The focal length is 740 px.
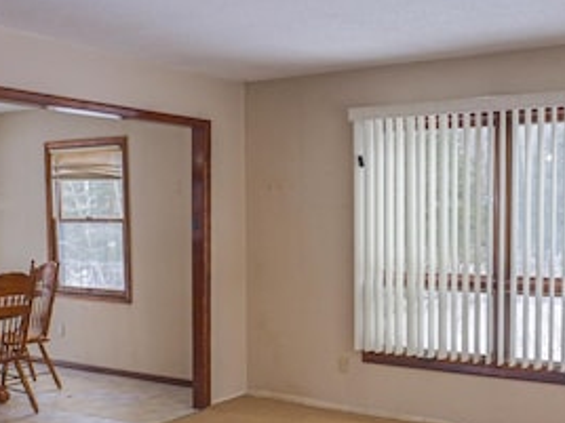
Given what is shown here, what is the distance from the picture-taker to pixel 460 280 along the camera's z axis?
452 cm

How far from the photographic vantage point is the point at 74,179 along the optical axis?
6.83 meters

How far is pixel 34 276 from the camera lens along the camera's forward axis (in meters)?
5.50

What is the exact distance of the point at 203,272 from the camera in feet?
17.5

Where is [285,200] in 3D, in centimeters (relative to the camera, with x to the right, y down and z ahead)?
(4, -7, 547)

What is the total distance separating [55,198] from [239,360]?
249 cm

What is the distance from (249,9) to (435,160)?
159 centimetres

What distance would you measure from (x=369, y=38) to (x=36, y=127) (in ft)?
13.0

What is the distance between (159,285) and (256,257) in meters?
1.03

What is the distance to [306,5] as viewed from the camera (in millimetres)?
3575

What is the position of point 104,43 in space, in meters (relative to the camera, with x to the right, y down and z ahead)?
(-1.00, -0.96, 4.50)

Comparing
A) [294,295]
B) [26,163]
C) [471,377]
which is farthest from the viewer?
[26,163]

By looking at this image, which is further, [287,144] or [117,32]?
[287,144]

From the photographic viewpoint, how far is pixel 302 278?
211 inches

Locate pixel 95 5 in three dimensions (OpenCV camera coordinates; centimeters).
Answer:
(-86, -96, 371)

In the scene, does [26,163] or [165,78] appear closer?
[165,78]

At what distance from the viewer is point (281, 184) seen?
5495 mm

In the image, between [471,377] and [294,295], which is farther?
[294,295]

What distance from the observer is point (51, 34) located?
4330 millimetres

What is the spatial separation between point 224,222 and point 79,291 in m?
1.98

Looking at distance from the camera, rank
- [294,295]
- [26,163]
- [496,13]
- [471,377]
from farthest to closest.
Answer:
[26,163] > [294,295] > [471,377] > [496,13]

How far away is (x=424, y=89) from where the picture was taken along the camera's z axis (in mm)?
4755

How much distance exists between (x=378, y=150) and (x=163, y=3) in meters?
1.82
